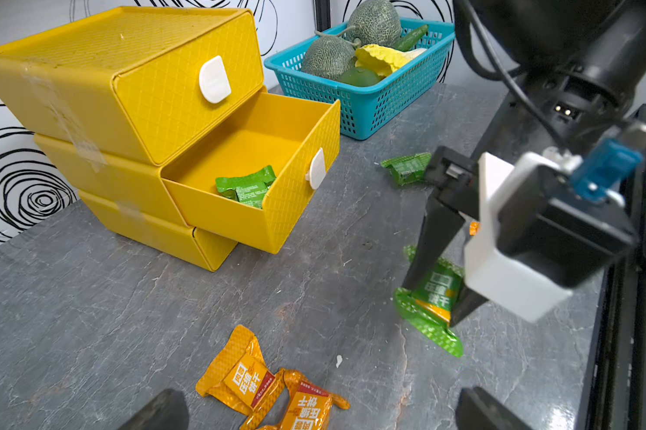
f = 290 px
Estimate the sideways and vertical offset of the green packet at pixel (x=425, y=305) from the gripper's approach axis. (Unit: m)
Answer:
The alignment correction needed for the green packet at pixel (x=425, y=305) in the gripper frame is 0.077 m right and 0.052 m down.
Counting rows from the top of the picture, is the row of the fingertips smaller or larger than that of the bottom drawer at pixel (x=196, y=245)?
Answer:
The row number is larger for the fingertips.
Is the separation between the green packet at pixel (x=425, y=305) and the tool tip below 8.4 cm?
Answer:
No.
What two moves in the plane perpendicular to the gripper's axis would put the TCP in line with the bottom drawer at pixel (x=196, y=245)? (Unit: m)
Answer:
The alignment correction needed for the bottom drawer at pixel (x=196, y=245) in the tool frame is 0.140 m left and 0.073 m down.
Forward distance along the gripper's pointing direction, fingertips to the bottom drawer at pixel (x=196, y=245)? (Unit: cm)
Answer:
About 22.9 cm, forward only.
